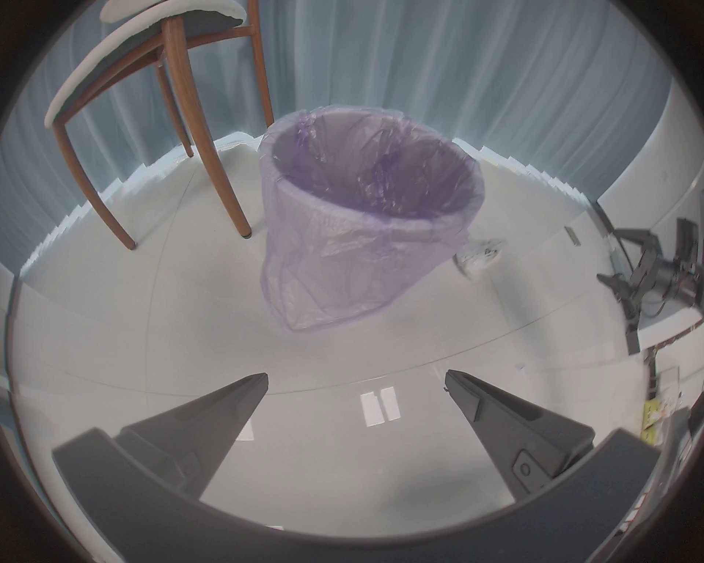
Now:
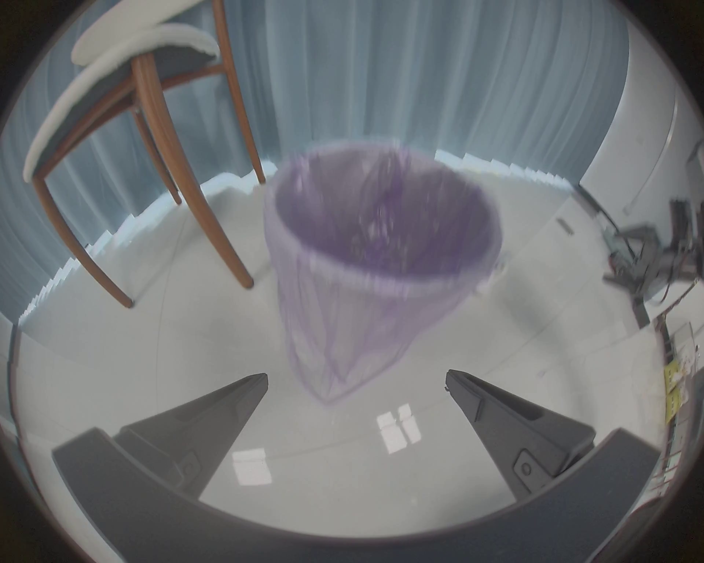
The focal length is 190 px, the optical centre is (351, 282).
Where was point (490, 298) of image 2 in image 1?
[480, 284]
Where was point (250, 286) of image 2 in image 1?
[247, 235]
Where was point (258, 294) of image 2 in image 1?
[254, 243]
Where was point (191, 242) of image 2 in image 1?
[198, 193]
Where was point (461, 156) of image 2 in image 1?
[478, 148]
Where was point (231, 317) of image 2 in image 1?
[226, 263]
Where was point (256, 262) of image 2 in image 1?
[257, 215]
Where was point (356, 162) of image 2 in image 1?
[359, 126]
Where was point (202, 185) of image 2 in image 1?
[216, 141]
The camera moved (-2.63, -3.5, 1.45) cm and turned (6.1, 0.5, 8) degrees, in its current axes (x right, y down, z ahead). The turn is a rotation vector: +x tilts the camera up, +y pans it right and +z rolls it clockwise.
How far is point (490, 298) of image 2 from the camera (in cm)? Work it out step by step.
Same point in image 1: (480, 284)
Lens distortion: too large to triangulate
Depth by eye ≈ 39.7 cm
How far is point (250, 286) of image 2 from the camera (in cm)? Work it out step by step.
Same point in image 1: (247, 235)
Lens distortion: too large to triangulate
Depth by eye ≈ 35.9 cm
